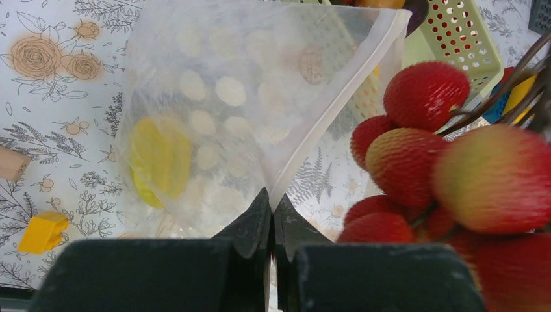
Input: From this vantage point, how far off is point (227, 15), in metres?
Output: Looks like 0.337 metres.
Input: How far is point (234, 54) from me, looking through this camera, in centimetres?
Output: I'd say 33.3 centimetres.
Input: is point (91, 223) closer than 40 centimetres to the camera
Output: yes
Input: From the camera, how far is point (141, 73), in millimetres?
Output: It's about 313 millimetres away.
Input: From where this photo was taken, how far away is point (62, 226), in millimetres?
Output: Its depth is about 277 millimetres.
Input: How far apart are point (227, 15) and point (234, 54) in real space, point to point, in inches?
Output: That's roughly 2.0 inches.
